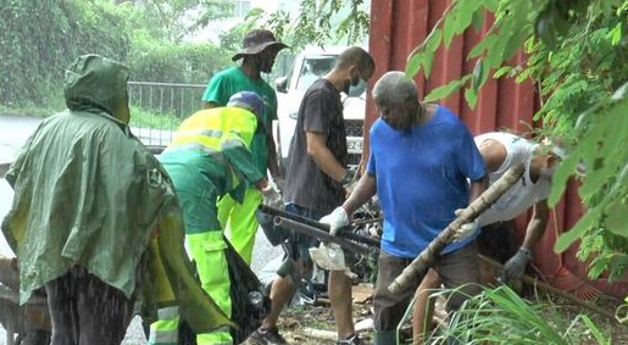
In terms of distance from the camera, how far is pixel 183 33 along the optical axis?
39.6 meters

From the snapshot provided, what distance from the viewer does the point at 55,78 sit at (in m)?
33.9

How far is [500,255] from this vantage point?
29.3 feet

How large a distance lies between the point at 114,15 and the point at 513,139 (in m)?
29.5

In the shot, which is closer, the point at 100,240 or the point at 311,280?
the point at 100,240

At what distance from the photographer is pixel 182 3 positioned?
130 ft

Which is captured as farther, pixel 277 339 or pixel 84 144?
pixel 277 339

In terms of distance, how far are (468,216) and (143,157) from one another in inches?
67.2

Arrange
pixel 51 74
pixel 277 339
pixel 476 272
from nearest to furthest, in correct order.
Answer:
pixel 476 272 < pixel 277 339 < pixel 51 74

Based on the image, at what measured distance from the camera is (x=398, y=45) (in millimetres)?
10419

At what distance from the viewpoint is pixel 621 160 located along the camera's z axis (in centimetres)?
214

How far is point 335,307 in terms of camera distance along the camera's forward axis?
8.54 m

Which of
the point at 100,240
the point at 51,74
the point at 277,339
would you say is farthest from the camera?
the point at 51,74

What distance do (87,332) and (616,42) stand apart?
2.65 m

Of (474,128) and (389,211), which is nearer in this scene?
(389,211)

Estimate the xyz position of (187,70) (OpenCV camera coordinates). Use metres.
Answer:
(-3.43, -2.77, 35.90)

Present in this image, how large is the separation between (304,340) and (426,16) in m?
2.82

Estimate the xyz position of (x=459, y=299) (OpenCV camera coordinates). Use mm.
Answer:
(757, 662, 6951)

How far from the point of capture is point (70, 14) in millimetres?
34404

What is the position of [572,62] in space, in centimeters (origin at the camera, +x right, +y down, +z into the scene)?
(139, -59, 718)

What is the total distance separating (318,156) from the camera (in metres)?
9.09

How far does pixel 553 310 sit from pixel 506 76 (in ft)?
11.8

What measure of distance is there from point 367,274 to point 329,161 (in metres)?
2.30
